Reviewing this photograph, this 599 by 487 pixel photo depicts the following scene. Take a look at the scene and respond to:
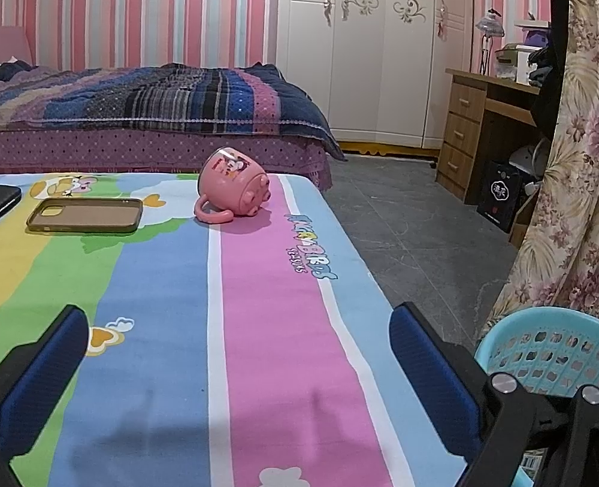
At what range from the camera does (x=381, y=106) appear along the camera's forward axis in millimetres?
2597

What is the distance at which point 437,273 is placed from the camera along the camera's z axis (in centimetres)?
136.4

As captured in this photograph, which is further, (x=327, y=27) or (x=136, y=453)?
(x=327, y=27)

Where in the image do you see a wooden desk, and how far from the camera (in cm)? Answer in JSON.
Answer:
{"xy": [481, 121], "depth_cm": 181.9}

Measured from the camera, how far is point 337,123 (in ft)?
8.558

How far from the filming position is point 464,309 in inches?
46.38

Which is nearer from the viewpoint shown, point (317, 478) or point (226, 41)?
point (317, 478)

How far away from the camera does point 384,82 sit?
8.231 ft

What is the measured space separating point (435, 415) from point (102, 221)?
429 mm

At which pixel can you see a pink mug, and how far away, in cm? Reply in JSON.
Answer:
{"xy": [233, 189], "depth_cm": 44.2}

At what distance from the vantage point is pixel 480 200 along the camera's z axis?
6.359 ft

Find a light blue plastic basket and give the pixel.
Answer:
[595,379]

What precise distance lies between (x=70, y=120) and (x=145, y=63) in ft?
6.786

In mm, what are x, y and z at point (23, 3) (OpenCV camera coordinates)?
(-2443, -2145, 2102)

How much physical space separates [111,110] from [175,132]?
0.255 metres

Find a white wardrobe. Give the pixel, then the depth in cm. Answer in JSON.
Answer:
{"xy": [366, 14], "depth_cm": 225.0}

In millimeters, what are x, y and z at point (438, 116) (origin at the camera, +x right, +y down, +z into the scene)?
(1152, -969, 2697)

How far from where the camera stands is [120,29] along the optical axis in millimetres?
2481

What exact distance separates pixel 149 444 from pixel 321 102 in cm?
259.8

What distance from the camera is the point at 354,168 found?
2396mm

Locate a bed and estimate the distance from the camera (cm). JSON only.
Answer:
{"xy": [115, 116], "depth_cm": 107.5}

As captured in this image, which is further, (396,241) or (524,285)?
(396,241)
